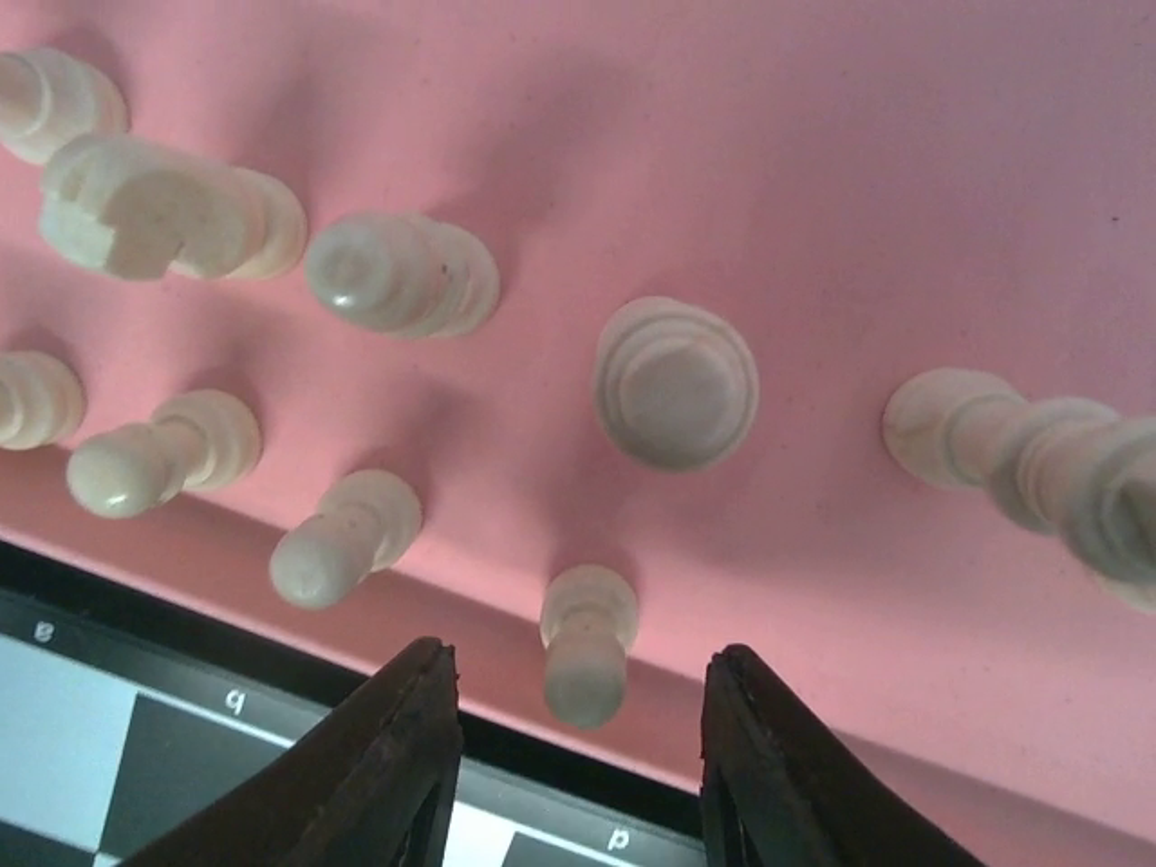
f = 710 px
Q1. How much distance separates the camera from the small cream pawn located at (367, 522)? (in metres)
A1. Somewhere near 0.101 m.

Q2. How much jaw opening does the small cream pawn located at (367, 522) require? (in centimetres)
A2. Around 1.2 cm across.

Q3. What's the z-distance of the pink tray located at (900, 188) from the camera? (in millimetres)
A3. The depth is 102 mm.

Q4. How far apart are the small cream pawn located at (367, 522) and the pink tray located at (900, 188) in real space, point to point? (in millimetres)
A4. It's about 91 mm.

